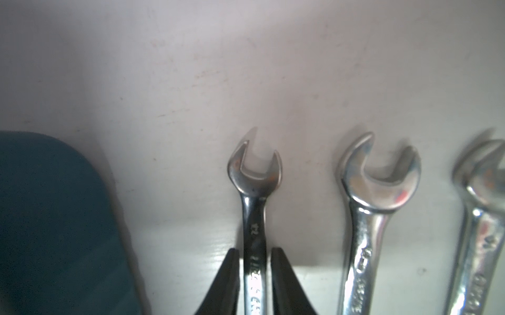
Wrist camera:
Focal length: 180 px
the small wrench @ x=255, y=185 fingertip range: 0.04 metres
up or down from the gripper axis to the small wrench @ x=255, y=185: up
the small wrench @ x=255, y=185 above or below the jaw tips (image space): above
